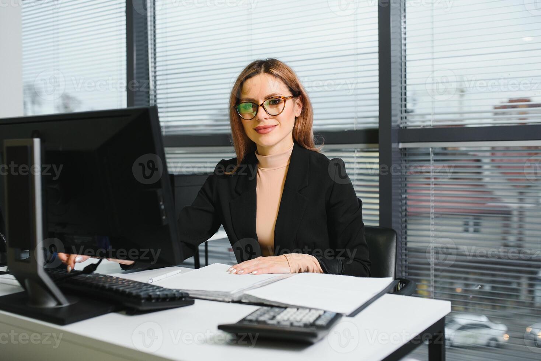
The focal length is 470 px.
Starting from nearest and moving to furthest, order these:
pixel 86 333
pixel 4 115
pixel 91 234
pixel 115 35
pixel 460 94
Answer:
pixel 86 333 < pixel 91 234 < pixel 460 94 < pixel 4 115 < pixel 115 35

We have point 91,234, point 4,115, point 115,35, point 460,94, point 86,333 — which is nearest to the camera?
point 86,333

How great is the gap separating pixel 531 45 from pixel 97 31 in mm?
2860

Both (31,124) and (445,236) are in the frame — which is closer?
(31,124)

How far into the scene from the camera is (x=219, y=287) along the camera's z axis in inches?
44.7

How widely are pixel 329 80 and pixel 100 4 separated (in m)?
1.92

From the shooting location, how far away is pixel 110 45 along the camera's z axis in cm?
345

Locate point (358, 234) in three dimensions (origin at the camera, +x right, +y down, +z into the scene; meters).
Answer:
(0.30, 0.19, 1.62)

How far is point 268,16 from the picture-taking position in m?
2.86

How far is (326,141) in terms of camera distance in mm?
2635

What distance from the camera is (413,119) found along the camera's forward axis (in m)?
2.44

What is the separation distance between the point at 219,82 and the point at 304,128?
1.34 meters

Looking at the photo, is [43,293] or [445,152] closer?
[43,293]

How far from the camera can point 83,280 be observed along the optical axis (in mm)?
1133

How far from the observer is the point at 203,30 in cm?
310

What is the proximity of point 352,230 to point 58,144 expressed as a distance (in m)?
0.99

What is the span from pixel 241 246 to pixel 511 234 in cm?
132

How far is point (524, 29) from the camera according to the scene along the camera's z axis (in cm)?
216

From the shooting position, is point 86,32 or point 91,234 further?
point 86,32

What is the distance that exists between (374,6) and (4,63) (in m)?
2.21

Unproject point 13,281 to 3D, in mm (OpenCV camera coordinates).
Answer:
(-713, 282, 1314)

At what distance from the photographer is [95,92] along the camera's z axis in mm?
3529

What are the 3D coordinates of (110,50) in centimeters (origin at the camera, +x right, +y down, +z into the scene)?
(-117, -95, 345)
